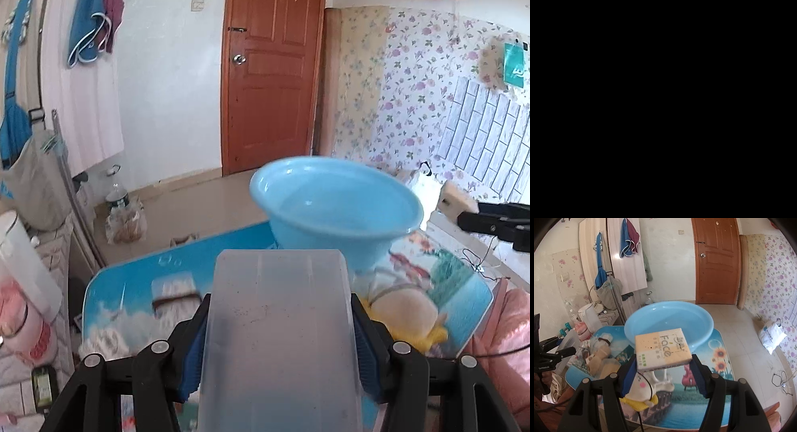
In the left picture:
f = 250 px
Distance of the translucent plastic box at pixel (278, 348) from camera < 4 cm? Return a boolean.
false
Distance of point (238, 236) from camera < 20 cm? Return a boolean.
false
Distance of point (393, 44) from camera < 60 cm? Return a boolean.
false
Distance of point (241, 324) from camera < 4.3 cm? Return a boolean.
false
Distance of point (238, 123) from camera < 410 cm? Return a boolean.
true
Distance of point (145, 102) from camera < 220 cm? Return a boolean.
true
